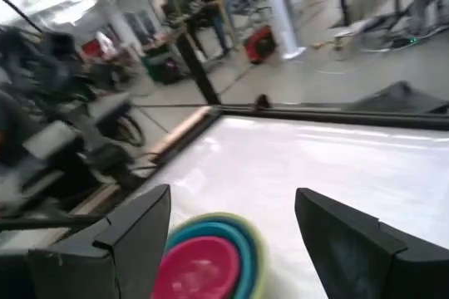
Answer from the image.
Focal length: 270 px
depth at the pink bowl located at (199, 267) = 0.380 metres
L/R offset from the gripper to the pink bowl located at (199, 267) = Left by 0.023 metres
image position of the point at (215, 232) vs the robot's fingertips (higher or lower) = Lower
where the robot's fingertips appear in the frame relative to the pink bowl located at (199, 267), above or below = Above
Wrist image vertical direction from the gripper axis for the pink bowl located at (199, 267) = Down
